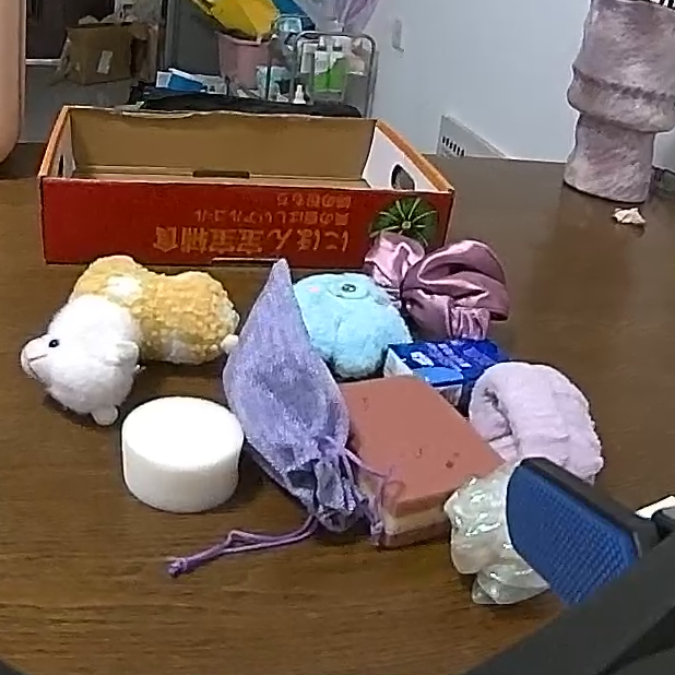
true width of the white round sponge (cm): 5.7
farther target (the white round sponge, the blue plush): blue plush
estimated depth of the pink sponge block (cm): 39.9
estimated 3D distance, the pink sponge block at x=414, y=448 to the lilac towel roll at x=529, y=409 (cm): 7.0
